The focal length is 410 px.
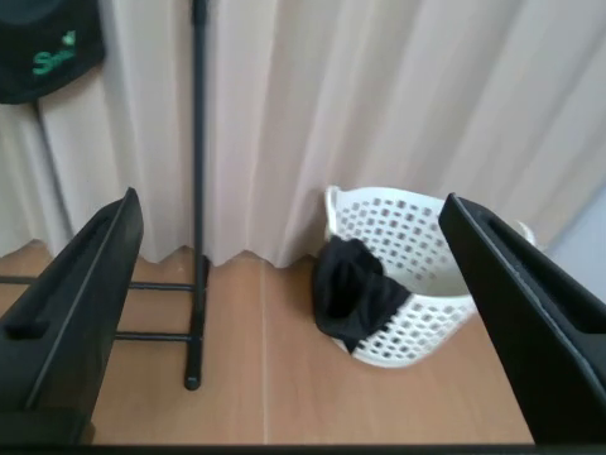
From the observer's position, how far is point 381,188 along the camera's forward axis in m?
1.116

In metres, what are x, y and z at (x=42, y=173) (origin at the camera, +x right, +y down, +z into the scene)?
(-0.623, -0.128, 0.908)

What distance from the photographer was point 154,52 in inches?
31.84

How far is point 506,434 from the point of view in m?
1.020

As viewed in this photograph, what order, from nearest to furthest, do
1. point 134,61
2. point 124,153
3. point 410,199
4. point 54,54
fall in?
point 54,54 < point 134,61 < point 124,153 < point 410,199

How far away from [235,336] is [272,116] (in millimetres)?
573

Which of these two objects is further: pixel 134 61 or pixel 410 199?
pixel 410 199

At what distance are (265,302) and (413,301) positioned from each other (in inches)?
18.34

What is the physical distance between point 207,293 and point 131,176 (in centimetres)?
39.5

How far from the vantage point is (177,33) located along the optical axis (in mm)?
826

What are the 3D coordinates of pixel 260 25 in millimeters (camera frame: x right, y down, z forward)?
(-88, -409, 819)

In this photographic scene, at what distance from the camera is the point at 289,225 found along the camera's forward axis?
3.710 feet

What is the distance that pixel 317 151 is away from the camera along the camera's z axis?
989mm

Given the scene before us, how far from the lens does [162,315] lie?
3.503 ft

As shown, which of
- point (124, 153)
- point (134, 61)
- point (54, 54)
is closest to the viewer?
point (54, 54)

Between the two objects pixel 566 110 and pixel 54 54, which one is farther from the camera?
pixel 566 110

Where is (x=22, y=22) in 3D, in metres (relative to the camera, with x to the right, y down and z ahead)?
(-0.430, -0.315, 0.575)

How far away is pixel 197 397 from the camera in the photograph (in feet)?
3.040

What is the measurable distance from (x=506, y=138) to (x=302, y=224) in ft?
1.802

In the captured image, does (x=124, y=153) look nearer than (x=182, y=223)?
Yes

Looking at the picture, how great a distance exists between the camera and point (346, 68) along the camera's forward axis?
0.875 meters

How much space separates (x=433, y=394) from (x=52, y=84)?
3.612ft

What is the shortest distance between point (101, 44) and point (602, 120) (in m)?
1.135
